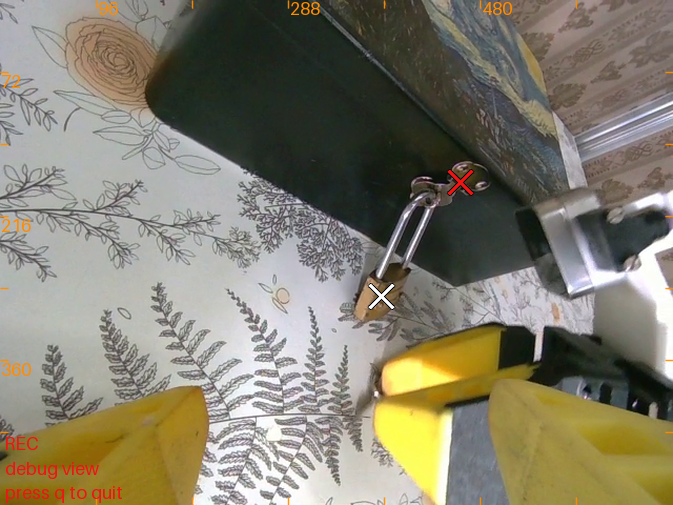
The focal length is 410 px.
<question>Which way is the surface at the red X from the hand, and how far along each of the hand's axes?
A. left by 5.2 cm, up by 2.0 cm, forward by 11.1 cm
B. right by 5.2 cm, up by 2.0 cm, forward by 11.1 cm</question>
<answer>B.</answer>
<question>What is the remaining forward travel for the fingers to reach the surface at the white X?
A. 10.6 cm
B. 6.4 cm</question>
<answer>A.</answer>
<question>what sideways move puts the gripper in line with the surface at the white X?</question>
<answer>right by 1.8 cm</answer>
